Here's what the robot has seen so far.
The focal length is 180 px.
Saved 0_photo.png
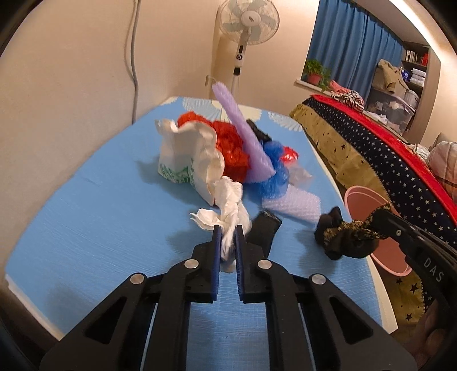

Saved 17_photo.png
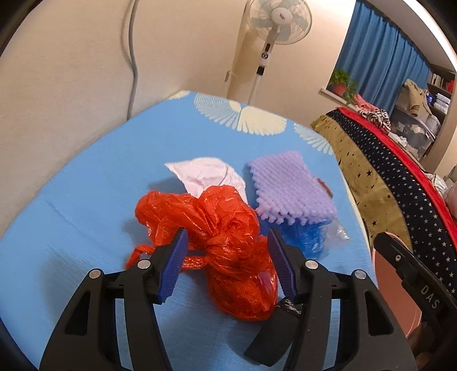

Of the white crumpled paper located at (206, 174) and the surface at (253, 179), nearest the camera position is the white crumpled paper located at (206, 174).
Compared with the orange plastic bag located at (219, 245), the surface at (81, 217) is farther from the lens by 0.9 inches.
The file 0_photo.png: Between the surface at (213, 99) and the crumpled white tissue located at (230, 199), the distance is 61.8 inches.
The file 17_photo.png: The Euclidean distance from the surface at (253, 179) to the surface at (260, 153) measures 4.2 inches.
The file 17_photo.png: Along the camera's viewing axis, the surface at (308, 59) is 41.5 inches out.
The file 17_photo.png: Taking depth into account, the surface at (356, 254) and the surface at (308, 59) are 59.2 inches apart.
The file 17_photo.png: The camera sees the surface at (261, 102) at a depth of 54.2 inches.
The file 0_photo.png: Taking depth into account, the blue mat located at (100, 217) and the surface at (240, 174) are 7.4 inches apart.
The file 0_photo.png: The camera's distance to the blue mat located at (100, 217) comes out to 6.7 inches.
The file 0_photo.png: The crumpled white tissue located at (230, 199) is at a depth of 6.0 inches.
